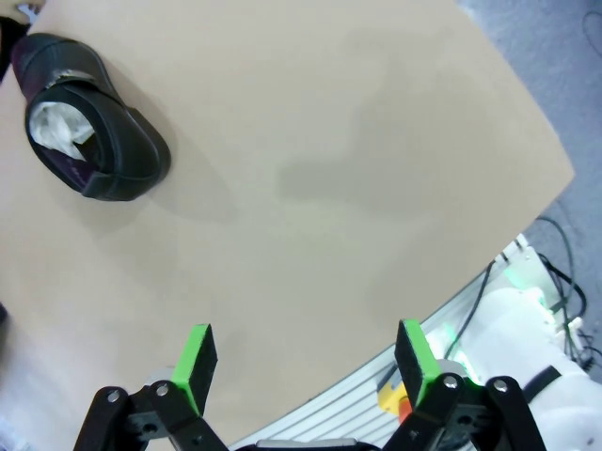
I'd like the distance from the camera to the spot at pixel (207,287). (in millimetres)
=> 359 mm
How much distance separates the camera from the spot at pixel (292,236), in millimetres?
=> 335 mm
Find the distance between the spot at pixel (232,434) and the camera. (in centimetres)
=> 43.1 cm
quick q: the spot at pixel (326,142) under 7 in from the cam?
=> no
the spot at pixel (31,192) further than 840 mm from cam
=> no
